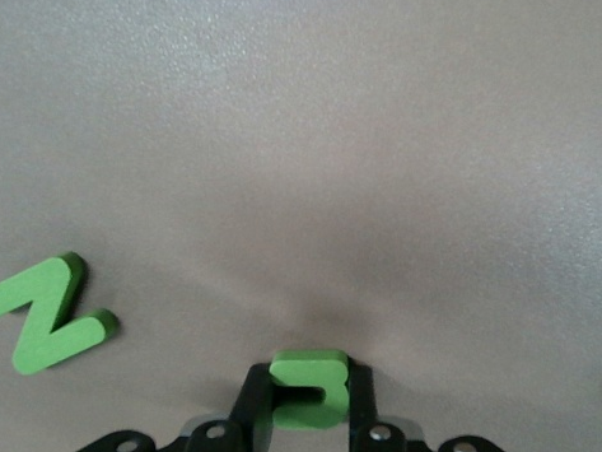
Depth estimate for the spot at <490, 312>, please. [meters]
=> 0.151 meters
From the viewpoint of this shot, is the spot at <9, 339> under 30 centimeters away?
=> yes
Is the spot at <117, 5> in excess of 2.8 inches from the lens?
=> yes
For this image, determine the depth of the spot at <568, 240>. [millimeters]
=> 145 millimeters
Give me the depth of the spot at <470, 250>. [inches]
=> 5.8 inches
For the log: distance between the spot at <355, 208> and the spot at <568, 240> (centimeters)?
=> 6.6 centimeters
